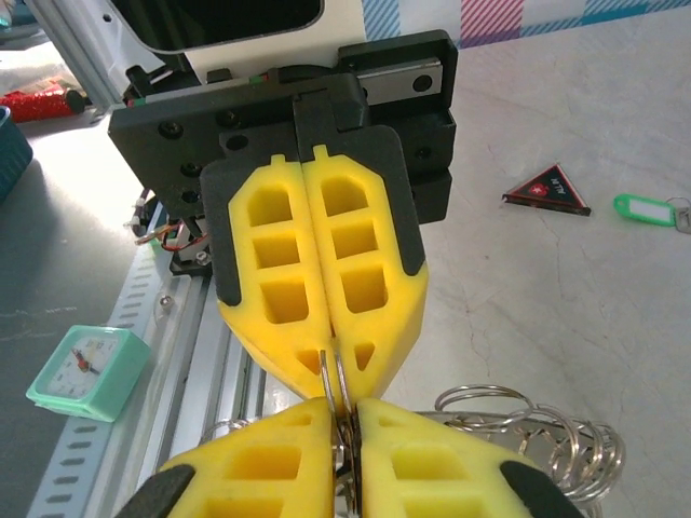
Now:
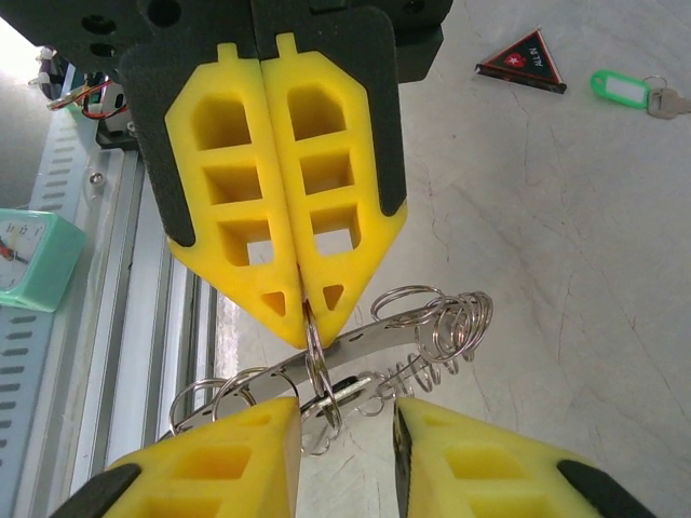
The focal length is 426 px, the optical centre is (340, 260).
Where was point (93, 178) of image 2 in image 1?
[163, 300]
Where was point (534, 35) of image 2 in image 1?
[554, 168]
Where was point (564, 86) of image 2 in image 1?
[588, 210]
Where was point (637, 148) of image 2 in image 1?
[673, 262]
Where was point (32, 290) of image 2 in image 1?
[99, 399]
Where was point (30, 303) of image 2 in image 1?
[95, 412]
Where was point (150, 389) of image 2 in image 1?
hidden
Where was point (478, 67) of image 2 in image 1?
[505, 197]
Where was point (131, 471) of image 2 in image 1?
on the gripper
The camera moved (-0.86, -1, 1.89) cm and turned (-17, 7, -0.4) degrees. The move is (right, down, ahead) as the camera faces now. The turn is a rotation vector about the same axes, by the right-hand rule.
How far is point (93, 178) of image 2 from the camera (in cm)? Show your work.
In image 1: (163, 300)
Lens distortion: small
Without the rotation = (163, 300) rotated by (17, -7, 0.4) degrees = (94, 169)
Shift in y = 169 - 178 = -9 px, too small to triangulate
Depth ≈ 32.0 cm
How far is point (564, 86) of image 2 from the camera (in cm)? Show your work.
In image 1: (588, 210)
Lens distortion: small
Without the rotation = (588, 210) rotated by (17, -7, 0.4) degrees = (540, 82)
Shift in x = 540 - 564 = -24 px
Pixels from centre = 540 - 340 = 200 px
Depth = (focal length × move right - pixels from centre × move ahead) / shift = (426 × (-0.86) - 200 × 1.89) / (-24) = (-366.36 - 378) / (-24) = -744.36 / (-24) = 31.0 cm
